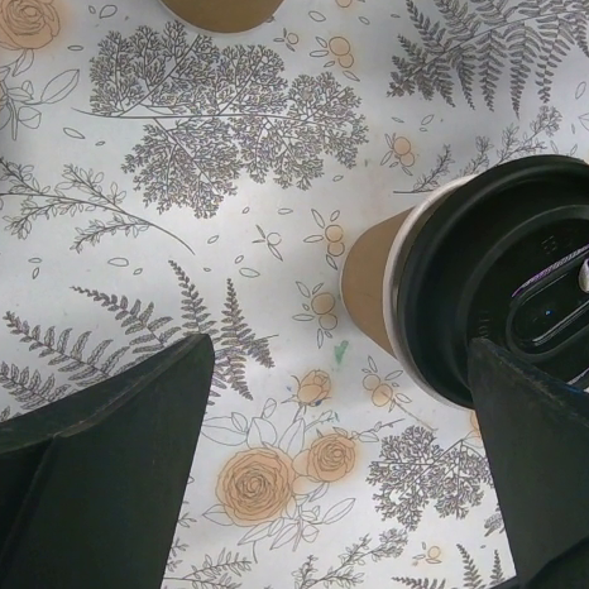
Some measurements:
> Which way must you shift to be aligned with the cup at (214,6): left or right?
left
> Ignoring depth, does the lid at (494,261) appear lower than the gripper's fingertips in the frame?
no
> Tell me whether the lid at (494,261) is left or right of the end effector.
right
